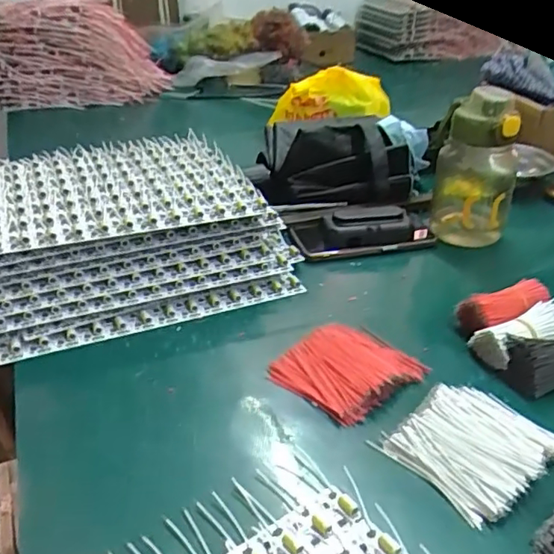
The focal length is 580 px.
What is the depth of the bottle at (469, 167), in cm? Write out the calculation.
Opposite edges: (486, 87), (467, 248)
Actual size ≈ 18.8 cm
Size in pixels = √((486 - 467)² + (248 - 87)²) = 162 px
Distance from the camera = focal length · actual size / size in pixels = 580 · 18.8 / 162 = 67.3 cm
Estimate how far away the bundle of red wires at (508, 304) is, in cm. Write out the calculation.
Opposite edges: (457, 320), (546, 286)
Actual size ≈ 8.9 cm
Size in pixels = √((546 - 457)² + (320 - 286)²) = 95 px
Distance from the camera = focal length · actual size / size in pixels = 580 · 8.9 / 95 = 54.3 cm
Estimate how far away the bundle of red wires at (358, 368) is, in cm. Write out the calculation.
Opposite edges: (268, 374), (428, 368)
Actual size ≈ 13.2 cm
Size in pixels = √((428 - 268)² + (374 - 368)²) = 160 px
Distance from the camera = focal length · actual size / size in pixels = 580 · 13.2 / 160 = 47.9 cm
